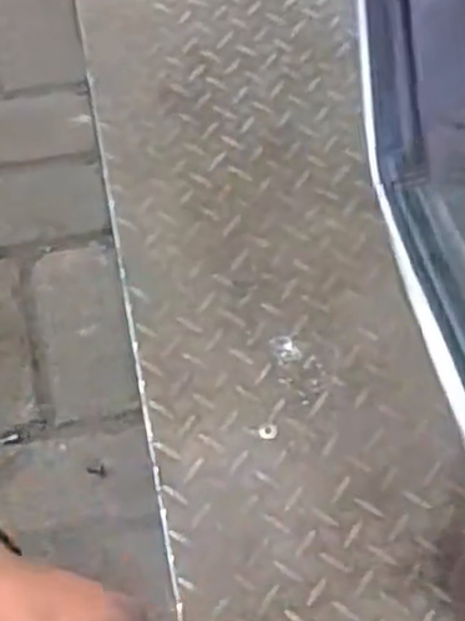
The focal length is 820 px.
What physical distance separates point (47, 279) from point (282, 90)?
34.6 cm

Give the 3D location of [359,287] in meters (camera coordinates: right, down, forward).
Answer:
(0.125, -0.019, 0.836)

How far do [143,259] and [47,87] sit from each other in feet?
0.905

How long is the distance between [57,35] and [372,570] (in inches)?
28.09

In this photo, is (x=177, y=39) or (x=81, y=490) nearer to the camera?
(x=81, y=490)

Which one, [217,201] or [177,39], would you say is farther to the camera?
[177,39]

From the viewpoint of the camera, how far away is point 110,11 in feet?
3.441

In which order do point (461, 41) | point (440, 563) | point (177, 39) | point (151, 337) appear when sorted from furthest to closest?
point (177, 39) > point (151, 337) > point (440, 563) > point (461, 41)

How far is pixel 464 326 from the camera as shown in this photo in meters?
0.398

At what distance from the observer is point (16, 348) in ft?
2.675

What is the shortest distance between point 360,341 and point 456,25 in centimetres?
38.7

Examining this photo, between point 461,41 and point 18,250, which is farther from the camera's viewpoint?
point 18,250

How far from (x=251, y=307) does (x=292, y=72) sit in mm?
317

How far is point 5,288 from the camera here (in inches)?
33.64

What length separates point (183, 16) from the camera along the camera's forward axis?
104.5cm

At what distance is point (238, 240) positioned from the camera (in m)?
0.868

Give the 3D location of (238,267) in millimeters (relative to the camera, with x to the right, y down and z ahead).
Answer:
(6, -39, 853)

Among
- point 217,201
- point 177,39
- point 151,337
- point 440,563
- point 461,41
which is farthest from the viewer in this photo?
point 177,39

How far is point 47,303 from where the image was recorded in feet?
2.762

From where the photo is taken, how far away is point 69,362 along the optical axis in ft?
2.643

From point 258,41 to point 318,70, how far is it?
80 millimetres

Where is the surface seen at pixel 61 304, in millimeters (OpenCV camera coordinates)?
(-173, -3, 842)

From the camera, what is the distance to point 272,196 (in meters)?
0.905
